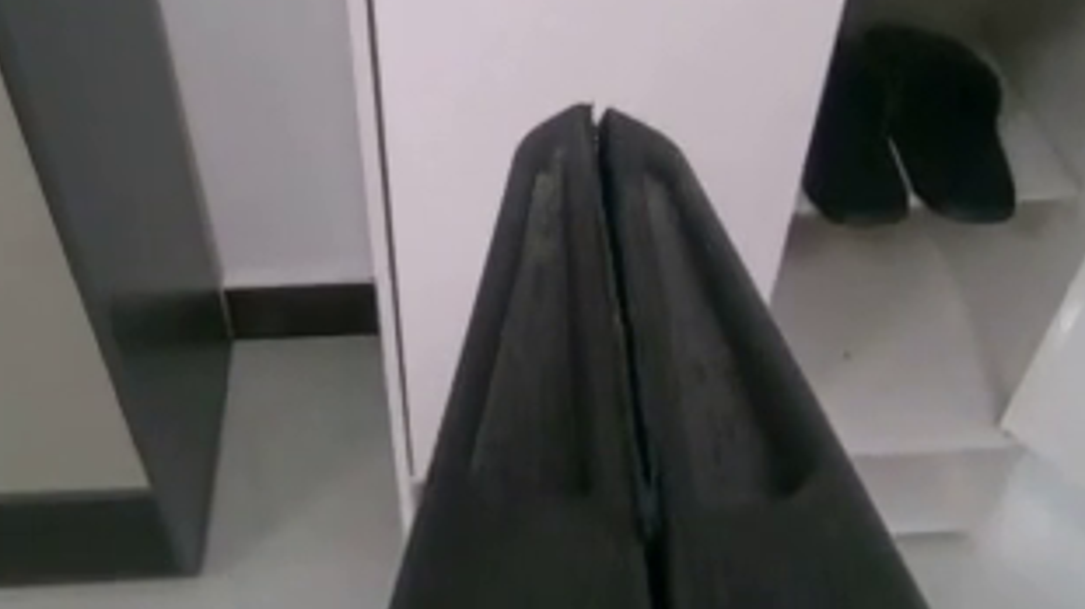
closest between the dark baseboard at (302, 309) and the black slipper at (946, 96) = black slipper
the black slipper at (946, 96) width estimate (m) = 0.087
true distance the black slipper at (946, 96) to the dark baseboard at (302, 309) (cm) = 64.3
